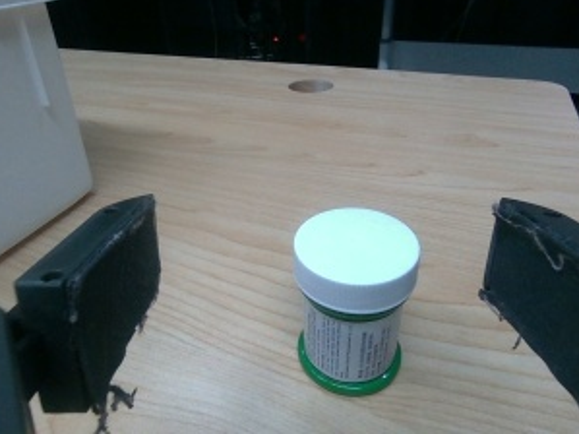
From this photo, how wide is the small white-capped jar @ (355, 297)? A rough figure will do. Just about 31 mm.
Tell me how long the small white-capped jar @ (355, 297) is, end to end. A rough figure will do. Around 65 mm long.
Camera distance of the small white-capped jar @ (355, 297)? A rough figure will do. The camera is 123 mm from the small white-capped jar @ (355, 297).
